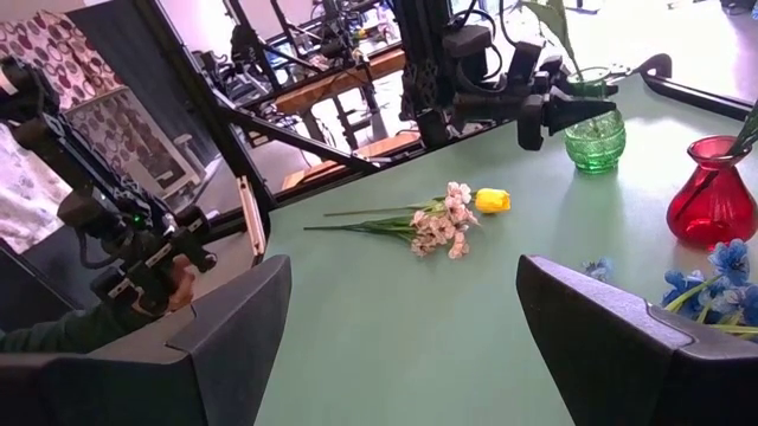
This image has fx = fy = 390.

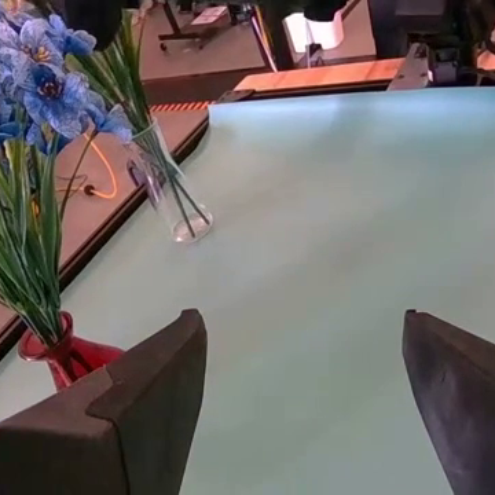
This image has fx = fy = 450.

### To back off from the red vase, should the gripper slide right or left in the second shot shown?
right

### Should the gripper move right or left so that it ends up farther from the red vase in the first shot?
left

